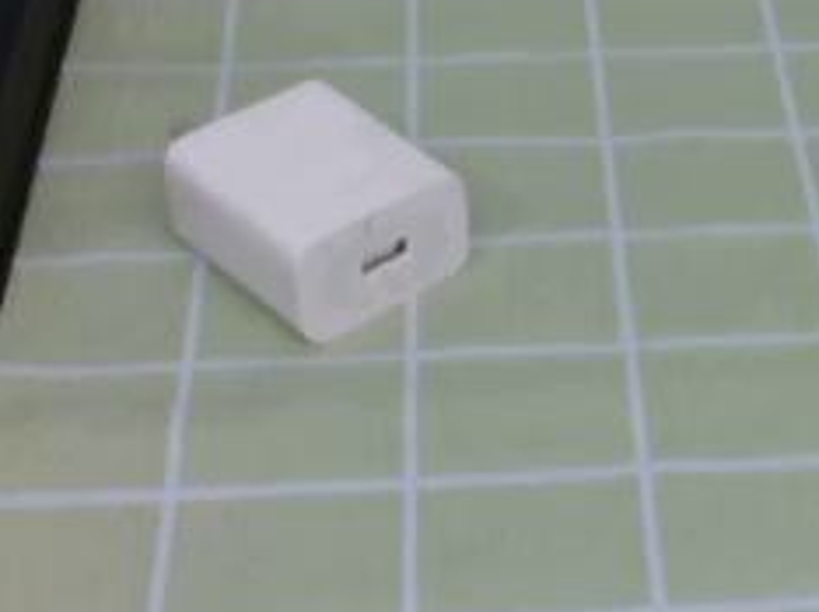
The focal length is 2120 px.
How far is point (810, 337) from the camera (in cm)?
47.9
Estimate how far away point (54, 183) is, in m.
0.51
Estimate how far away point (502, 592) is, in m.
0.42
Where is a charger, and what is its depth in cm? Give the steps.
Pixel: (292, 190)
Edges: (211, 123), (423, 289)
Span in the image = sqrt((423 - 211)^2 + (289 - 123)^2) = 269 px
Physical span: about 6.1 cm
Distance from the camera = focal length * physical span / span in the image = 2120 * 6.1 / 269 = 48.1 cm
